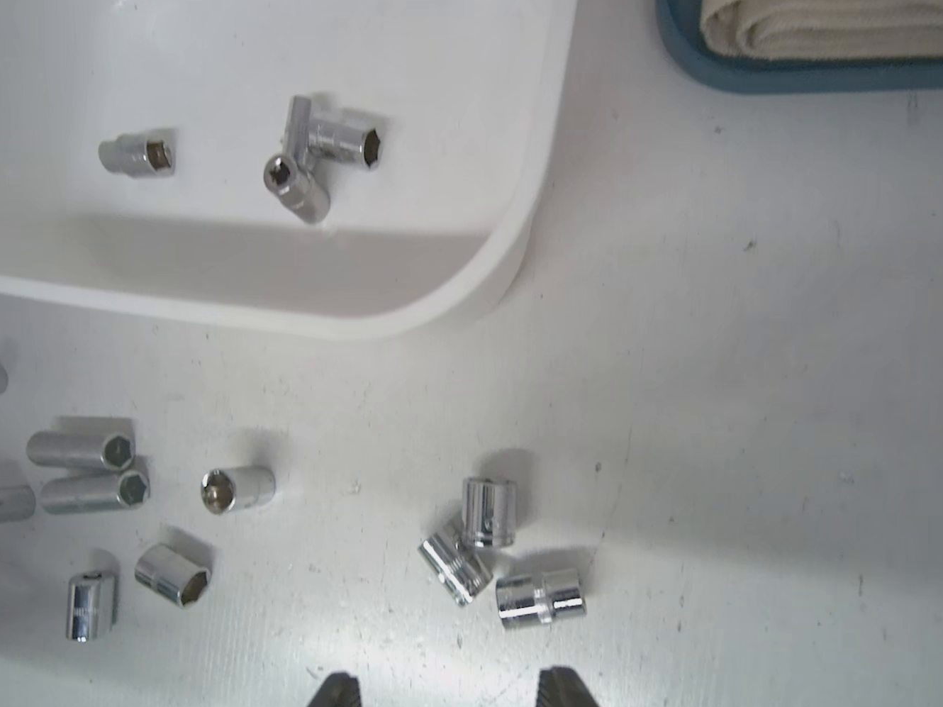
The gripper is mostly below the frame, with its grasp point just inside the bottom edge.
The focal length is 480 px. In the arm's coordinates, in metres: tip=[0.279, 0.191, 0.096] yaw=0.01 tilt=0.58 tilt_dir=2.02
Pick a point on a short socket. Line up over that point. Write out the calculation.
Short socket: pixel (490, 495)
Spot straight below the gripper: (476, 579)
Gap right in the picture ≈ 0.004 m
Gap up in the picture ≈ 0.028 m
Picture right, in the arm's axes = (cos(yaw), sin(yaw)) = (cos(0.01), sin(0.01)) = (1.000, 0.010)
Picture up, in the arm's axes = (-sin(yaw), cos(yaw)) = (-0.010, 1.000)
Move = gap right × picture right + gap up × picture up = 0.004 × (1.000, 0.010) + 0.028 × (-0.010, 1.000) = (0.004, 0.028) m
Goal = tip + move = (0.279, 0.191) + (0.004, 0.028) = (0.283, 0.219) m
Length of the move = √(0.004² + 0.028²) = 0.028 m
Lined up to begin with (within 0.02 m)? 0.028 ≥ 0.02, so no
